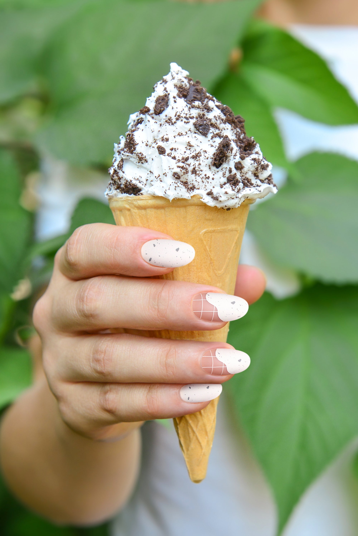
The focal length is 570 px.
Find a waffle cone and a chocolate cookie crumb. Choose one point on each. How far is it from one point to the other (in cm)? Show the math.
Waffle cone: pixel (204, 270), depth ≈ 22.1 cm
Chocolate cookie crumb: pixel (221, 152), depth ≈ 20.5 cm
Offset in the image plane ≈ 4.3 cm
Depth offset = 22.1 - 20.5 = 1.6 cm
Straight-line distance = √(offset in the image plane² + depth offset²) = √(4.3² + 1.6²) = 4.6 cm
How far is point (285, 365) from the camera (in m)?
0.29
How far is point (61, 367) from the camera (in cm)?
22.1
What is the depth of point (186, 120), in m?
0.21
